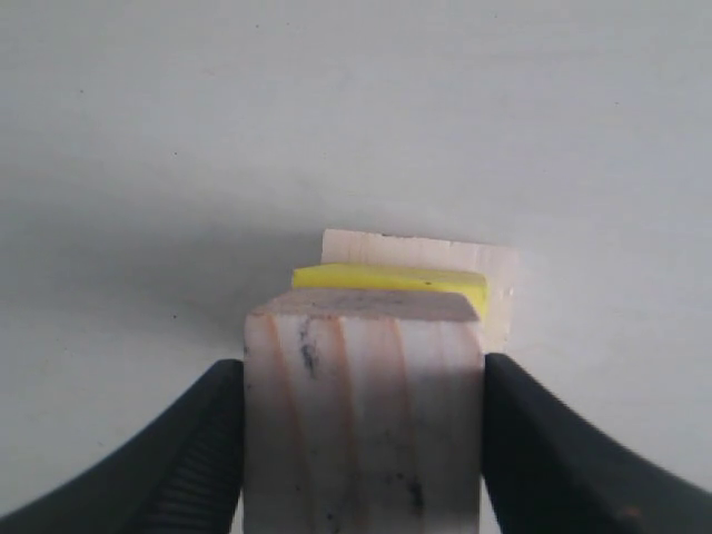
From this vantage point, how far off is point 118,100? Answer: Looks like 34.8 cm.
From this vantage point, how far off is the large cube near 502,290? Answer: Looks like 21.5 cm.
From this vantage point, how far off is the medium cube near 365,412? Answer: Looks like 11.0 cm.
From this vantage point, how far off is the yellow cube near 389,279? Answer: Looks like 16.9 cm.
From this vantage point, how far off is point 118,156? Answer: Looks like 34.8 cm.
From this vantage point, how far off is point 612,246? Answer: Looks like 28.2 cm.
